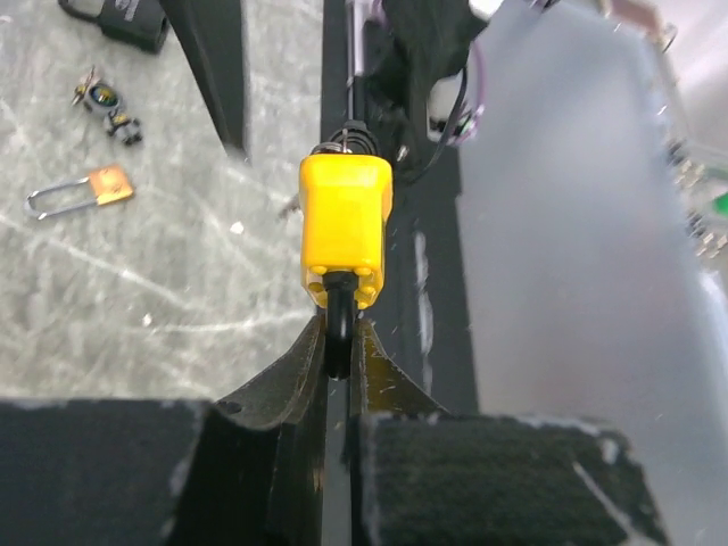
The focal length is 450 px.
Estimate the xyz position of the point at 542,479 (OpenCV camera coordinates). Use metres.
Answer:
(0.013, 0.014, 0.031)

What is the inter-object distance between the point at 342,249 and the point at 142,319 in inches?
10.79

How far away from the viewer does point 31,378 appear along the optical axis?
30.3 cm

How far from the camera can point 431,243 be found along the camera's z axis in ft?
1.487

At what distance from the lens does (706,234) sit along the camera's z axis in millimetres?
613

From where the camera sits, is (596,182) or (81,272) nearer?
(81,272)

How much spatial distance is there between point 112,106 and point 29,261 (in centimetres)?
14.2

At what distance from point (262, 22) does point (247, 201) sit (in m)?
0.217

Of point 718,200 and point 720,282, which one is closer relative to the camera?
point 720,282

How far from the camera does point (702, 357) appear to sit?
1.806 feet

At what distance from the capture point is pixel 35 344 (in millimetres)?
310

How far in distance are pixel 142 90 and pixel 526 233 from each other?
0.417m

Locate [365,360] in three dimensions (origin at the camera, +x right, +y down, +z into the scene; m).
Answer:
(0.001, 0.019, 0.103)

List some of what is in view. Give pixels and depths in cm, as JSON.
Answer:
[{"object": "black padlock", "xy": [125, 17], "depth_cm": 39.0}]

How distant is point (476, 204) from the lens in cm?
49.3

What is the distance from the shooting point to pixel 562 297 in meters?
0.496

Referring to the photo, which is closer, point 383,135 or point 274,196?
point 274,196

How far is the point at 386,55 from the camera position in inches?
17.93
